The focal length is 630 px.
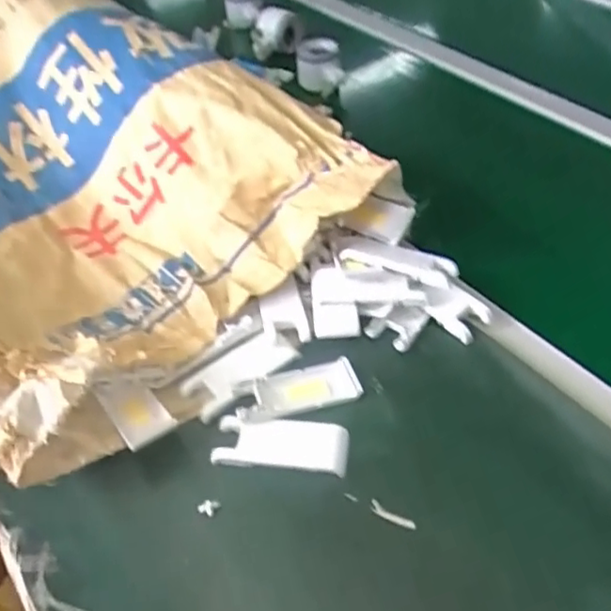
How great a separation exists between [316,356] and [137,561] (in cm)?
21.7

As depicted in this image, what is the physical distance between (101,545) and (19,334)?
7.38 inches

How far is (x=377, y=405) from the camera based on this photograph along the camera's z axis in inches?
20.68

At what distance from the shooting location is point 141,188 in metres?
0.636

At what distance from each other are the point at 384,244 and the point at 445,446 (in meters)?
0.204

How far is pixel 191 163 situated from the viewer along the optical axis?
607mm

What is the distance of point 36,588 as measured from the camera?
434 millimetres

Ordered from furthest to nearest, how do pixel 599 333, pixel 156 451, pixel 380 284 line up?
pixel 599 333, pixel 380 284, pixel 156 451

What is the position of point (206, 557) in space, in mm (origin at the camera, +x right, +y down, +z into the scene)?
(-71, 180, 447)

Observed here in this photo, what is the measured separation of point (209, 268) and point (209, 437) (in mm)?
179

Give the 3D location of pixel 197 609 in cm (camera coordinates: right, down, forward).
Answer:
(-7.2, 20.4, 41.9)

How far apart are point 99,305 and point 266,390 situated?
19.0 cm

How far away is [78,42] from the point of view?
0.708m

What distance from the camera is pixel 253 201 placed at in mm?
605

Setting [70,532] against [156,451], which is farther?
[156,451]

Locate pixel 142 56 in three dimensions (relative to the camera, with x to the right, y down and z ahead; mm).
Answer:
(-179, -273, 686)

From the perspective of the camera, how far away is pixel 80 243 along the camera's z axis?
2.087 feet

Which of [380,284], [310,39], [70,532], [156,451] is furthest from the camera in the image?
[310,39]

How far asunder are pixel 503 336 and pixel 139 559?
35.6 cm

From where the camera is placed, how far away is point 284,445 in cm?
49.5

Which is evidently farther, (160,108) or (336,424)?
(160,108)

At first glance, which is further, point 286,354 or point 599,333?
point 599,333

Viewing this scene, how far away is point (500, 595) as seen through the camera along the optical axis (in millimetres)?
412
